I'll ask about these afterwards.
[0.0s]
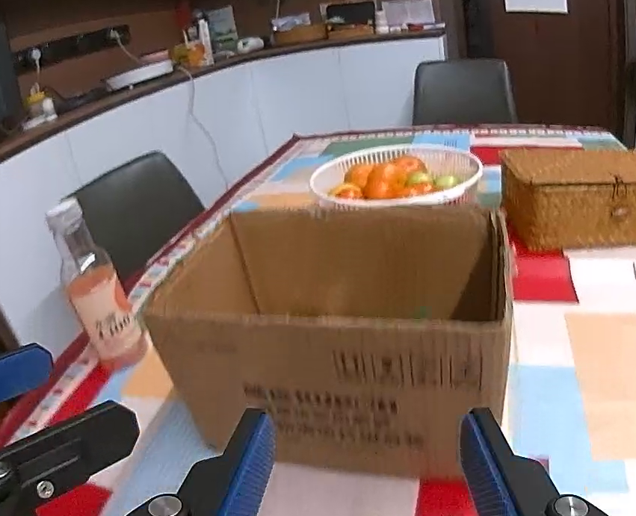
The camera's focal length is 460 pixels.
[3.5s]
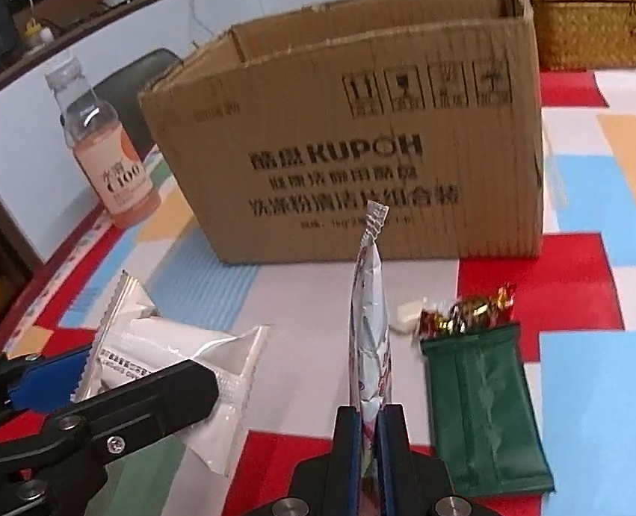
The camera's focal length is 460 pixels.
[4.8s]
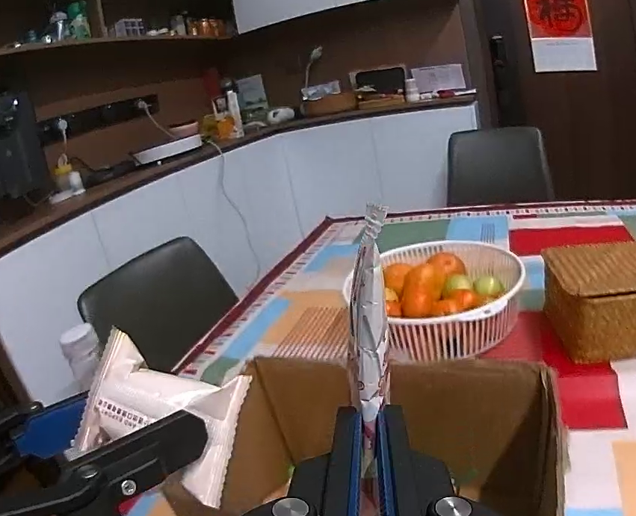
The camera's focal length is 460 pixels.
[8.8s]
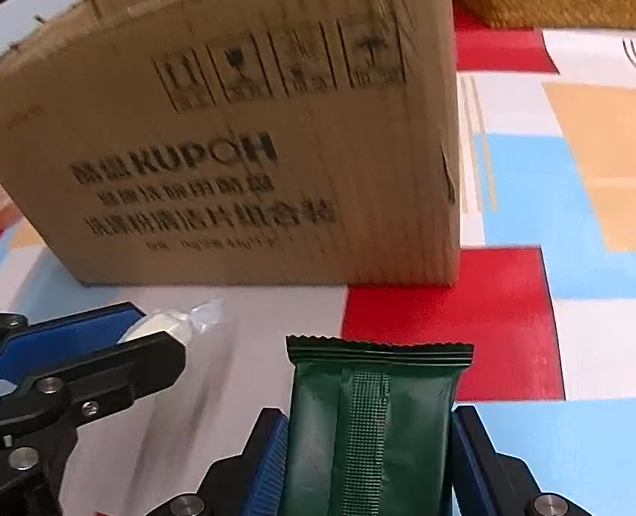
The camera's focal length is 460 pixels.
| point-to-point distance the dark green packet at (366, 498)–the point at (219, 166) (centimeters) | 12.9 |
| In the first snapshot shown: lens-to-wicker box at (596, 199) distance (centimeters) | 49.7 |
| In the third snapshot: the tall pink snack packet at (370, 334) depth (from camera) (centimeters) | 12.5 |
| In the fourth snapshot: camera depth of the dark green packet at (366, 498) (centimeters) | 10.3 |
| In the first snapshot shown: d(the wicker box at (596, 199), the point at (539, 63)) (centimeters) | 201.3 |
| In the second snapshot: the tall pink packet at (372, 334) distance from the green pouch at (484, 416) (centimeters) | 10.1 |
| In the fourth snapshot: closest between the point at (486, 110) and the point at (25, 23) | point at (486, 110) |
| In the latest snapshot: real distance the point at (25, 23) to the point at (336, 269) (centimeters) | 127.0 |
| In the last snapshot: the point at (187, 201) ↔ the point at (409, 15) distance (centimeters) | 12.1 |
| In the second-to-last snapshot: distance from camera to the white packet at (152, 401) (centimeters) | 15.2 |
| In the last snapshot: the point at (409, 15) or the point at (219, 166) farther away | point at (219, 166) |
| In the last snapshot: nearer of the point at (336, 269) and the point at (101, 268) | point at (336, 269) |
